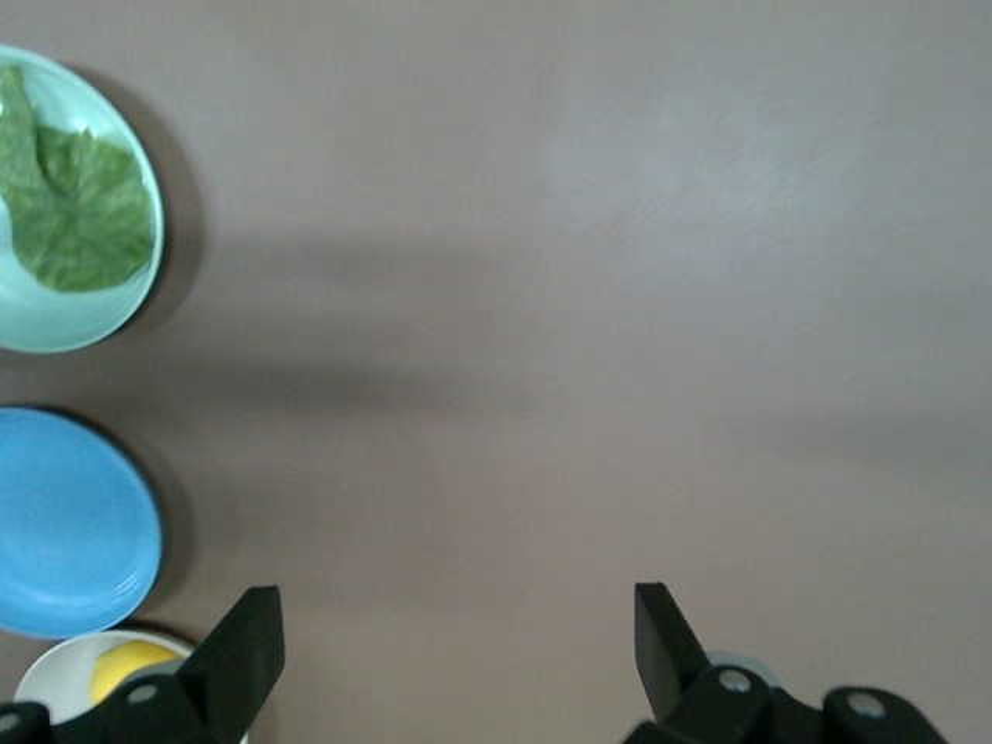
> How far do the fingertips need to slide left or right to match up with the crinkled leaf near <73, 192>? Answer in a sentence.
For the fingers to line up with the crinkled leaf near <73, 192>, the hand should shift 281 mm left.
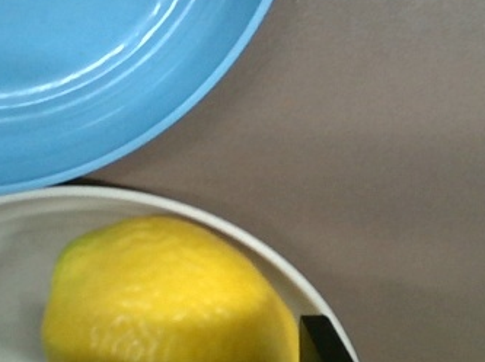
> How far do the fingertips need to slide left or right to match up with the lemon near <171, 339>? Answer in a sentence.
For the fingers to line up with the lemon near <171, 339>, the hand should shift 10 mm right.
